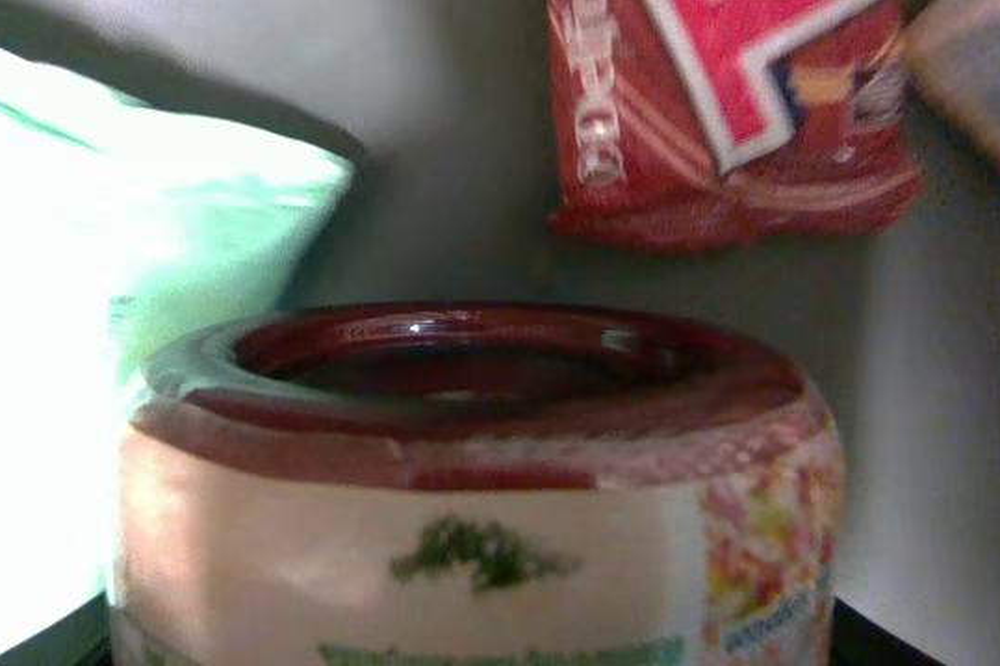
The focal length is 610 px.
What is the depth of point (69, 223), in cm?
8.4
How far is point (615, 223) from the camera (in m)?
0.09
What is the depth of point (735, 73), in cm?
7.5
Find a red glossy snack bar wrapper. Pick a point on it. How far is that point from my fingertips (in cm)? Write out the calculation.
Where the fingertips would meet: at (451, 546), depth ≈ 9.5 cm
Red glossy snack bar wrapper: at (726, 99), depth ≈ 7.6 cm
Ahead = object depth − fingertip depth = 7.6 − 9.5 = -1.9 cm
Right of the fingertips ≈ 3.5 cm
Down from the fingertips ≈ -6.3 cm
Total distance = √(ahead² + right² + down²) = √((-1.9)² + 3.5² + (-6.3)²) = 7.5 cm
